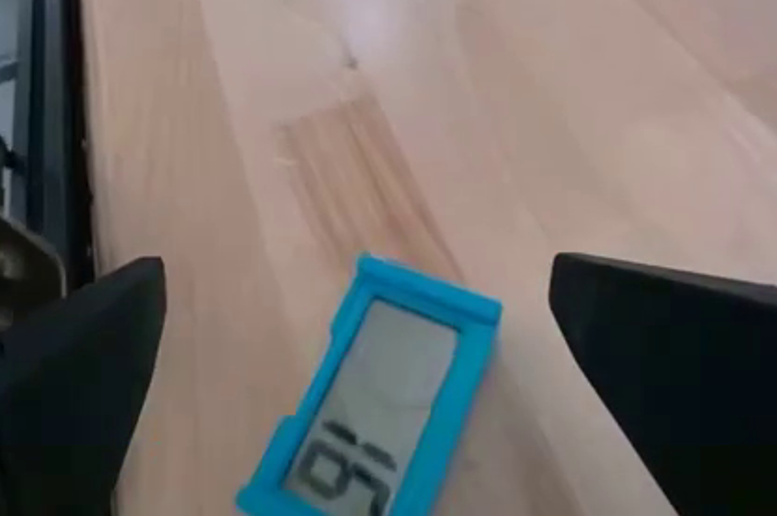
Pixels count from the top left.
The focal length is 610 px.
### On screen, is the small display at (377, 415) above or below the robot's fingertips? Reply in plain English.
In the photo, the small display at (377, 415) is below the robot's fingertips.

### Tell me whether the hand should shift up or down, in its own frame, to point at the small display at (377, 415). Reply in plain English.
For pointing at the small display at (377, 415), the required vertical shift in gripper coordinates is down.

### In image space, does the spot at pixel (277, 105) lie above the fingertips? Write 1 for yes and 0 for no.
1.

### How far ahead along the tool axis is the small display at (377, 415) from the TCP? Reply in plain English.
The gripper's remaining advance to be level with the small display at (377, 415) is 0.8 cm.

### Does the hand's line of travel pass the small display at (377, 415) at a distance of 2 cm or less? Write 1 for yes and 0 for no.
0

